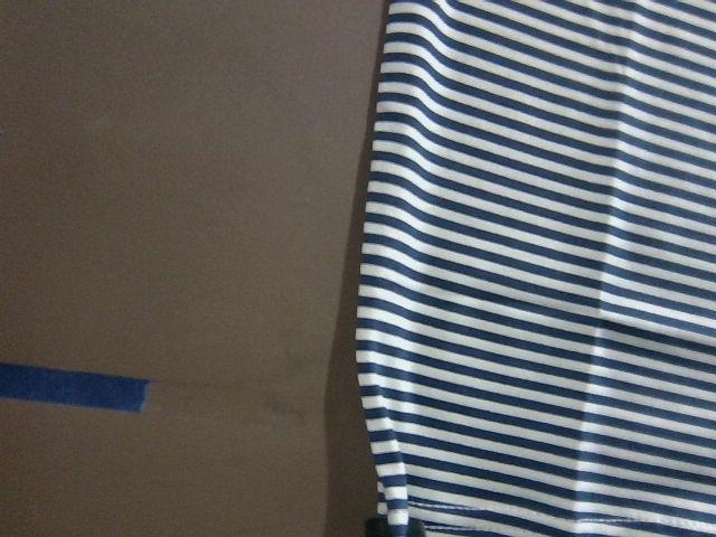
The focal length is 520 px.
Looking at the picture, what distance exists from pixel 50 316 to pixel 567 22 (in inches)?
7.92

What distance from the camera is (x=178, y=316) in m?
0.163

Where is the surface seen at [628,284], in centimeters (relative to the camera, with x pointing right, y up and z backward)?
(9.7, -0.5, -18.8)

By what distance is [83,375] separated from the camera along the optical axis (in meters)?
0.160

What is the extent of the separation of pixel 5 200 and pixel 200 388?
0.082 metres

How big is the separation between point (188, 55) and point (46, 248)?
0.244 ft

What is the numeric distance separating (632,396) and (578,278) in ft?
0.154

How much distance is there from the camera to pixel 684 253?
0.192 meters

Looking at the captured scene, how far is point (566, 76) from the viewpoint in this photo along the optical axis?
187 millimetres

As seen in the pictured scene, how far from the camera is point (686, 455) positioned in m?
0.188

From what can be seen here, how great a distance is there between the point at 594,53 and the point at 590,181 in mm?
48

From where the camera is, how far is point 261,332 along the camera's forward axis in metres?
0.166

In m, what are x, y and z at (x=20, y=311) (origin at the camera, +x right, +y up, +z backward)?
(-0.103, -0.012, -0.158)

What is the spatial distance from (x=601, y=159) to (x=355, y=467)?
13.8cm

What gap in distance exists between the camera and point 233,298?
0.165 m

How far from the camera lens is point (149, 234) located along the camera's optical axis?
16.2 centimetres

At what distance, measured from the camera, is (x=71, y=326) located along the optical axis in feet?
0.524

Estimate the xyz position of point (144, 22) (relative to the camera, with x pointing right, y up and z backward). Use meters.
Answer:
(-0.067, 0.078, -0.162)
